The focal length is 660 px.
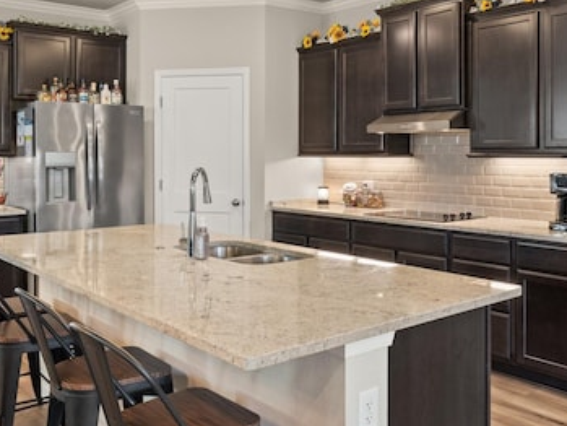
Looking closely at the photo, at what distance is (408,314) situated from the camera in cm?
191

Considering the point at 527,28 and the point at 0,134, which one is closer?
the point at 527,28

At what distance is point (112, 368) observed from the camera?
7.53 feet

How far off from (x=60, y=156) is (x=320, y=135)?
7.06 ft

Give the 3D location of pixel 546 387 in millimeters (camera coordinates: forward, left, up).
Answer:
(3825, -1515, -999)

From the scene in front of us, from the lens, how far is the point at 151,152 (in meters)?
5.86

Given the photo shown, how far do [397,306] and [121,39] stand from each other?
476 centimetres

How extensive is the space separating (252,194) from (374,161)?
3.57ft

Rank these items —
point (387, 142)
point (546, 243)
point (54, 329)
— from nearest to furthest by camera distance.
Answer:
point (54, 329)
point (546, 243)
point (387, 142)

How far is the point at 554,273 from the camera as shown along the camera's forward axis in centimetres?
364

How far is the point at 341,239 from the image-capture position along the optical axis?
4.99 meters

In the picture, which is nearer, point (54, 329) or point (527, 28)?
point (54, 329)

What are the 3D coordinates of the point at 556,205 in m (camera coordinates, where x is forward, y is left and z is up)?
(4.14, -1.73, 0.05)

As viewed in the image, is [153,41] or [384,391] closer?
[384,391]

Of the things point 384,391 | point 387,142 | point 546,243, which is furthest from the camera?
point 387,142

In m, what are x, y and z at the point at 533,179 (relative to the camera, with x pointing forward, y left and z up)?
(4.41, -1.69, 0.23)

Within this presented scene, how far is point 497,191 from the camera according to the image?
4.65 metres

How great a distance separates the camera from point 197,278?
2469 millimetres

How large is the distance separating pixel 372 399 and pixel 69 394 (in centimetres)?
97

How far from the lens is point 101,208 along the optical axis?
5.58 meters

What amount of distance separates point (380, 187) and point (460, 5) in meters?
1.77

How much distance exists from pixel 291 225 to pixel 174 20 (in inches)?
82.3

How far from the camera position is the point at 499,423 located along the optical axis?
11.0ft
